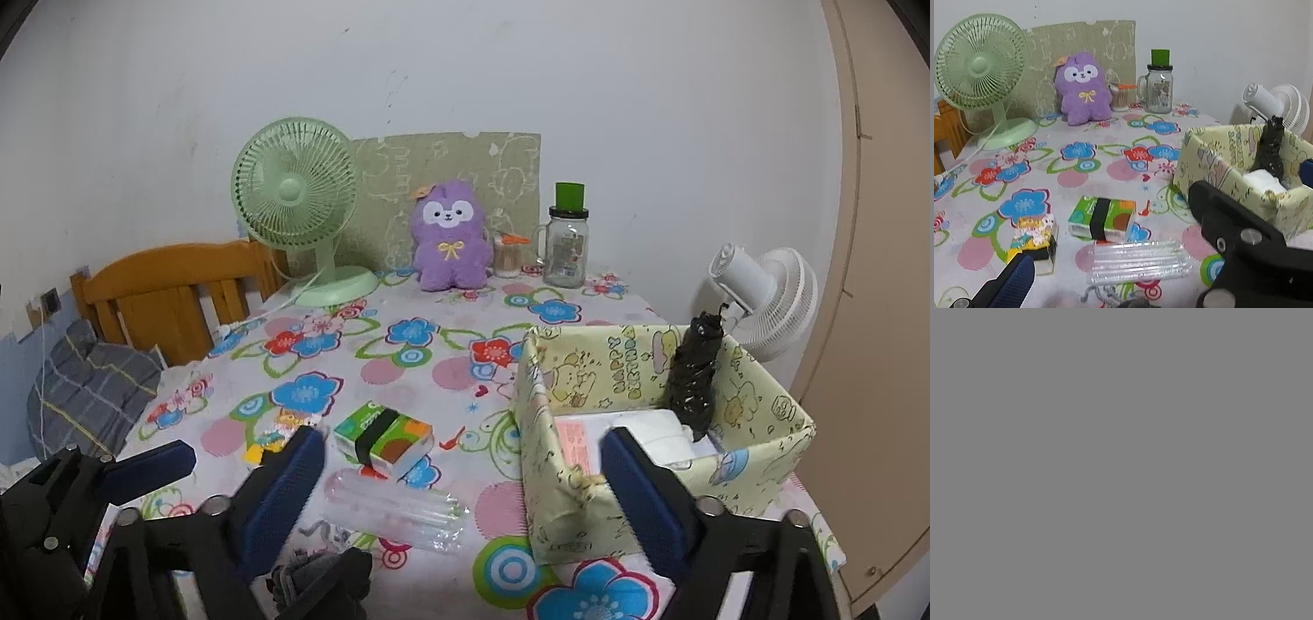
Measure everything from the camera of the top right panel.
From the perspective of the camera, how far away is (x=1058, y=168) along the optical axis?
1.349ft

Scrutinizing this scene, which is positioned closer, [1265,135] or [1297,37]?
[1265,135]

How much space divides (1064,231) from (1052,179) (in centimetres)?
12.6

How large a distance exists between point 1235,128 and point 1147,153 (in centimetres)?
18.5

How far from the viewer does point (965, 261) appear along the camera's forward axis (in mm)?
222

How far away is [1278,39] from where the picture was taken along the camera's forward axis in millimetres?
811

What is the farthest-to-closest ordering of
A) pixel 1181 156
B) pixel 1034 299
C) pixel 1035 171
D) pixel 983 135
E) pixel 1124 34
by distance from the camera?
pixel 1124 34 > pixel 983 135 > pixel 1035 171 > pixel 1181 156 > pixel 1034 299

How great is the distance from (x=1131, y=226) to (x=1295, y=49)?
122.2cm

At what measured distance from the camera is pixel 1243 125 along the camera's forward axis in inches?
12.39

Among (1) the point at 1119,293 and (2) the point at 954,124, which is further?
(2) the point at 954,124

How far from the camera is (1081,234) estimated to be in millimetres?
261

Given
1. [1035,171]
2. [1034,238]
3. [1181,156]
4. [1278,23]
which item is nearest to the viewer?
[1034,238]

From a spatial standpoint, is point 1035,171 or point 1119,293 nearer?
point 1119,293

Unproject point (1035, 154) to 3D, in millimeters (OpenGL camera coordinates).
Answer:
(-184, 2, -465)

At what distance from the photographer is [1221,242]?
0.068 m

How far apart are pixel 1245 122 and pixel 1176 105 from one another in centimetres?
45.2

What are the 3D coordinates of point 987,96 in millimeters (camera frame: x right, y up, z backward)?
(-288, 133, -427)

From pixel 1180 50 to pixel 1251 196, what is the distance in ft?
2.273

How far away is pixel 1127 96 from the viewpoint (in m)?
0.673

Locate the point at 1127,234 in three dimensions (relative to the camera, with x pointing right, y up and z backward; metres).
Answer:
(0.005, -0.091, -0.255)

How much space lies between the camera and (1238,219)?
0.072m

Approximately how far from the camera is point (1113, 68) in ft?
2.318

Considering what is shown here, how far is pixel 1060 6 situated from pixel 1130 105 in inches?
15.34
